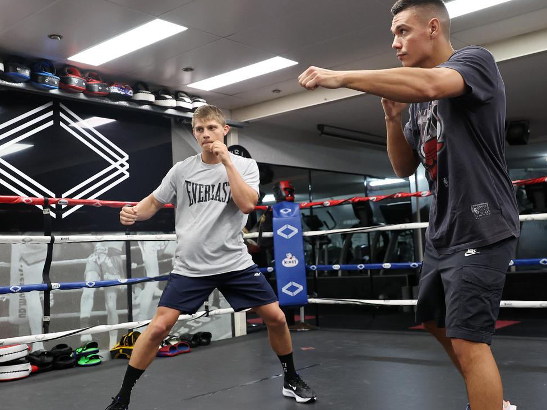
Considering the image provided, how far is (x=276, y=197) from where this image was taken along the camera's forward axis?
16.4 ft

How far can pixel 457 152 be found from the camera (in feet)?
4.55

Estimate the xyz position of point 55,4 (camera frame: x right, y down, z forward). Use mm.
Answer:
(-1349, -1238, 3406)

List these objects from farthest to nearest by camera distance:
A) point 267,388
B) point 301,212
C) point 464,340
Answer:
point 301,212, point 267,388, point 464,340

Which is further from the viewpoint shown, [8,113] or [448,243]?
[8,113]

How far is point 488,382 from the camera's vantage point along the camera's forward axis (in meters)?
1.30

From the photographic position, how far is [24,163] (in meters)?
4.37

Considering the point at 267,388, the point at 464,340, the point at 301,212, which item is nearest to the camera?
the point at 464,340

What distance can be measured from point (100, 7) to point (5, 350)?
87.6 inches

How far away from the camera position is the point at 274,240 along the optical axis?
15.7 feet

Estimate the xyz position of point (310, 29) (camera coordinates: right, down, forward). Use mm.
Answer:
(267, -1274, 4021)

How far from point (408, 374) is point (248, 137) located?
3.81m

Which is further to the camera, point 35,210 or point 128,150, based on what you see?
point 128,150

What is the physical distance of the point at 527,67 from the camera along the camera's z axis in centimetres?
484

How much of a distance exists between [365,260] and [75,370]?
16.3ft

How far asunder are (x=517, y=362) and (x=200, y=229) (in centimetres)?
200

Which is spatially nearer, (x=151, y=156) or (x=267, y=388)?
(x=267, y=388)

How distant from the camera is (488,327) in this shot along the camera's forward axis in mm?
1333

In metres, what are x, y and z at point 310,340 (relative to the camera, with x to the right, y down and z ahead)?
(0.29, 1.05, 4.29)

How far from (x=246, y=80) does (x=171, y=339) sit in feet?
7.82

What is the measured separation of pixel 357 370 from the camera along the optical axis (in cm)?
301

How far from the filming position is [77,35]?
3893 mm

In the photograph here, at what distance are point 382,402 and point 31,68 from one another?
351 centimetres
